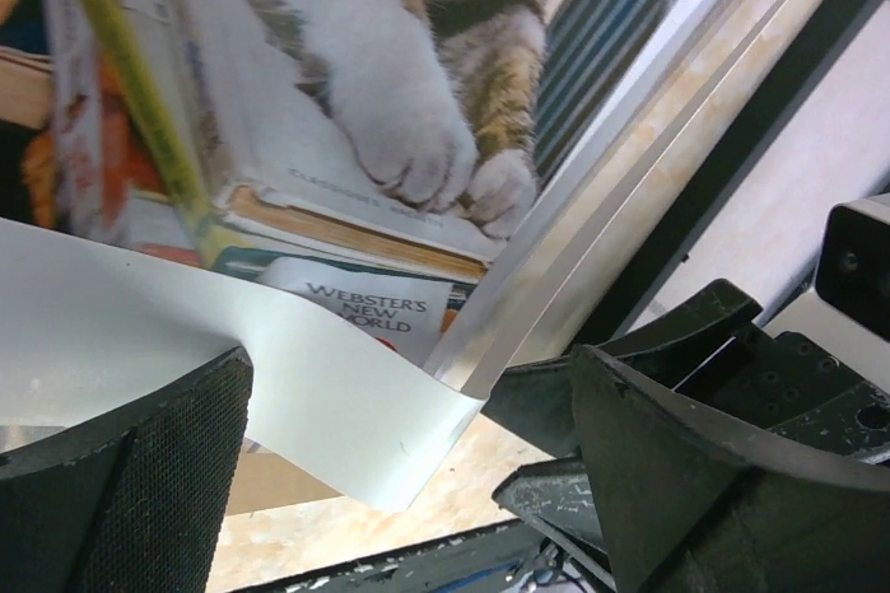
Hey, is the thin white strip at <29, 325> within 5.4cm of your fingertips right now? Write 1 for yes and 0 for no. -> 0
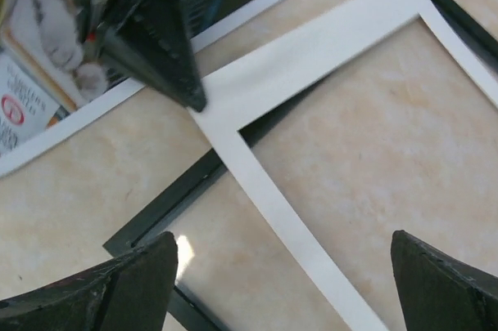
Hey, is the thin white strip at <11, 160> within 20cm of your fingertips right now? Write 1 for yes and 0 for no. -> 0
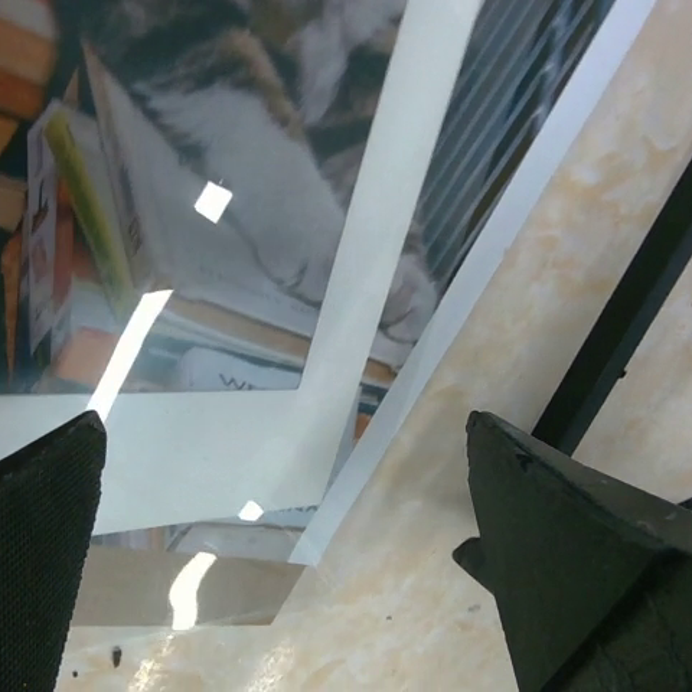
Hey, is the thin white strip at <519, 191> within 8cm of your fingertips right now? Write 1 for yes and 0 for no. -> 0
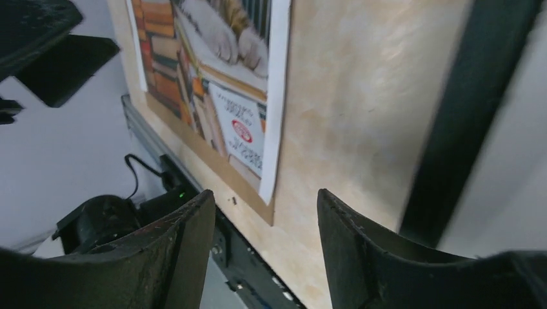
Hey, is the thin white strip at <270, 141> within 10cm of your fingertips right now? Write 1 for yes and 0 for no. -> 1
